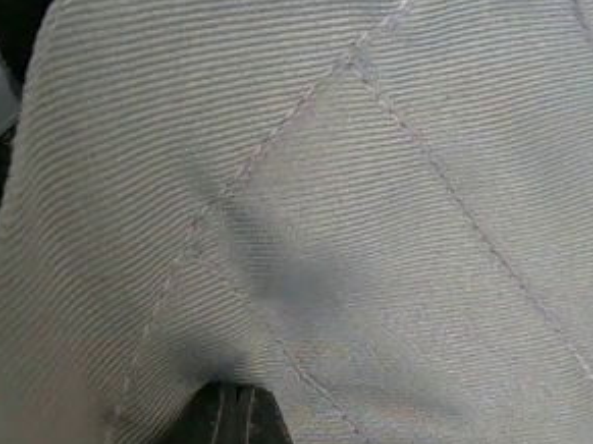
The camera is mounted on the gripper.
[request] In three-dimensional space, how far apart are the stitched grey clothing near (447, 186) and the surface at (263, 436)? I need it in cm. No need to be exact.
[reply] 6 cm
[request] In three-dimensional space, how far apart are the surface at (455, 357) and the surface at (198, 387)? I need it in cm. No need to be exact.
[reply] 6 cm
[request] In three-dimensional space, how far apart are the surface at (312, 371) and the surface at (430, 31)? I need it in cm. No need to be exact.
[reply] 6 cm
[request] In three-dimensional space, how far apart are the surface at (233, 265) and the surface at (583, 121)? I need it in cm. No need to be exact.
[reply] 8 cm
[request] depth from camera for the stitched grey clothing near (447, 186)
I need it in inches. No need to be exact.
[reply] 6 in
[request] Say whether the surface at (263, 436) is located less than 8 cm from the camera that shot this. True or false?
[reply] false
